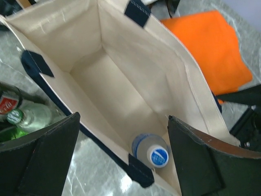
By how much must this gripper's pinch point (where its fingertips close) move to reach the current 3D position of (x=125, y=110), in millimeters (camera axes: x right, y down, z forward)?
(-7, 14, 305)

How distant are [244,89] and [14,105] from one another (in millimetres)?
401

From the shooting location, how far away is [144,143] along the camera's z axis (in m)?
0.278

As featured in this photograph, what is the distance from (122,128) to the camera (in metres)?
0.443

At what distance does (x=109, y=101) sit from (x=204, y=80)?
0.940 ft

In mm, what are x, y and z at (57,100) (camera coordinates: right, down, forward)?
(-97, 2, 211)

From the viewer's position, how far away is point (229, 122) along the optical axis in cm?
47.5

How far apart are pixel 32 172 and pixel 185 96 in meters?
0.231

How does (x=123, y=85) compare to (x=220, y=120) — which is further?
(x=123, y=85)

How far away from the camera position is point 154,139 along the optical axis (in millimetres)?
283

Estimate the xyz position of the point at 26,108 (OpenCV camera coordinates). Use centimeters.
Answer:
(-19.9, 1.9, 30.5)

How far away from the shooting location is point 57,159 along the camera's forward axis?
0.339 feet

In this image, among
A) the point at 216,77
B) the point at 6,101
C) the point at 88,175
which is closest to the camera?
the point at 6,101

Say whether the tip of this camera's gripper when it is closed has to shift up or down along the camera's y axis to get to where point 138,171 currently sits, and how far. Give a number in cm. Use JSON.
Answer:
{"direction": "down", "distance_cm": 6.8}

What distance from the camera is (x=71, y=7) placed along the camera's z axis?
261 mm

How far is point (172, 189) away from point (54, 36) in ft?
1.040

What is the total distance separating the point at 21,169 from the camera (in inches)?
2.69

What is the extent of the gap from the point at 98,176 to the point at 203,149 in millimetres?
404

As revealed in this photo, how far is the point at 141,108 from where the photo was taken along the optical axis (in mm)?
458

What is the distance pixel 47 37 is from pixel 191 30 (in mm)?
401

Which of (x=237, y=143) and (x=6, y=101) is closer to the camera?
(x=237, y=143)

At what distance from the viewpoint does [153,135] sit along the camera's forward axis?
29.5 centimetres

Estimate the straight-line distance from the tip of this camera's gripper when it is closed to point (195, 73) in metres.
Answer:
0.134

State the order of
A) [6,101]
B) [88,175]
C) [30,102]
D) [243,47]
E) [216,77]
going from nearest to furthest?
1. [6,101]
2. [30,102]
3. [88,175]
4. [216,77]
5. [243,47]

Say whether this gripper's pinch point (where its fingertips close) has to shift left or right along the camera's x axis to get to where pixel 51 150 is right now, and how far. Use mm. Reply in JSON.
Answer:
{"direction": "left", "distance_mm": 41}

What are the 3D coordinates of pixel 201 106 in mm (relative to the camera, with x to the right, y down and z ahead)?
(109, 12, 241)

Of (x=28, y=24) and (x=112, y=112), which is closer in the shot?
(x=28, y=24)
